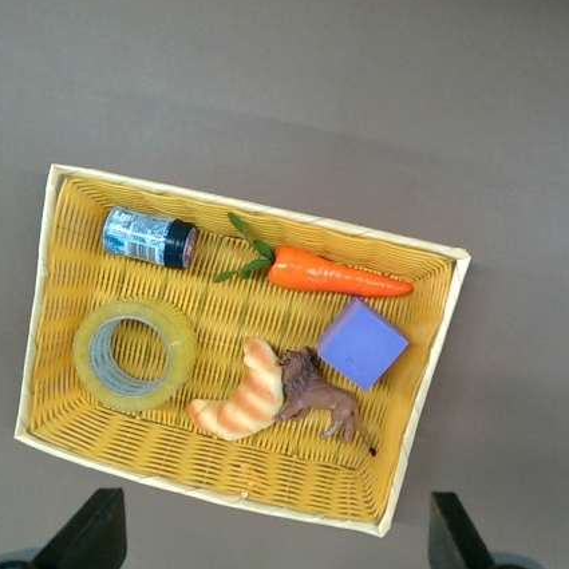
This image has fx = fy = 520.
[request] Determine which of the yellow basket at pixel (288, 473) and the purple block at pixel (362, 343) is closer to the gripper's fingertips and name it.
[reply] purple block
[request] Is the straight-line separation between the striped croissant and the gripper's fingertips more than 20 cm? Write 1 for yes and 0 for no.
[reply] 1
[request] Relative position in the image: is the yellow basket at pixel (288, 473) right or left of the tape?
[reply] right
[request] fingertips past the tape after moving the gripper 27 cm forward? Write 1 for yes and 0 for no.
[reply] 0
